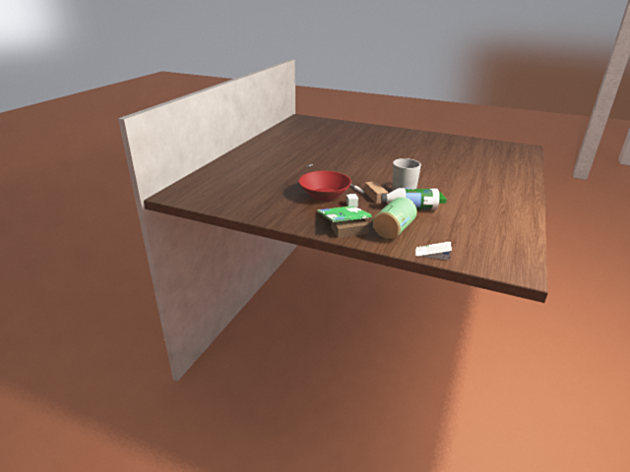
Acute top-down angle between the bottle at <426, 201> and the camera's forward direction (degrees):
89
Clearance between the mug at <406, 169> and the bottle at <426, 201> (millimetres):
16
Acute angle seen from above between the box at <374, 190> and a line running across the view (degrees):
71
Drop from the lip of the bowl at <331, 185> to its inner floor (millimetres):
42
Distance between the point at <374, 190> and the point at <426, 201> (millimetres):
154
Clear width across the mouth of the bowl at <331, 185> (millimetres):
148
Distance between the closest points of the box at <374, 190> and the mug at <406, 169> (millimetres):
29
